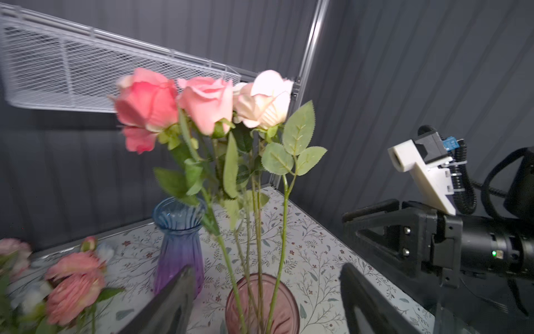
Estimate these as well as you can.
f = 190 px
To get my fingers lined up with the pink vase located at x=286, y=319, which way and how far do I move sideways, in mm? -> 28 millimetres right
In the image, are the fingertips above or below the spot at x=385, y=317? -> above
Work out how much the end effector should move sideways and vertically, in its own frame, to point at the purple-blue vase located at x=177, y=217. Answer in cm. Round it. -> 18 centimetres left, then 17 centimetres down
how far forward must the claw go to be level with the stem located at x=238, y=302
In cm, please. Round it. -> 9 centimetres
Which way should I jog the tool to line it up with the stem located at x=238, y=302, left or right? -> left
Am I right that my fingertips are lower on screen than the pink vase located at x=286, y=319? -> no
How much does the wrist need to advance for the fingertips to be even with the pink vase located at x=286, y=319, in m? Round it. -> 0.08 metres
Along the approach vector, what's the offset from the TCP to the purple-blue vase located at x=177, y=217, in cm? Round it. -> 24 centimetres
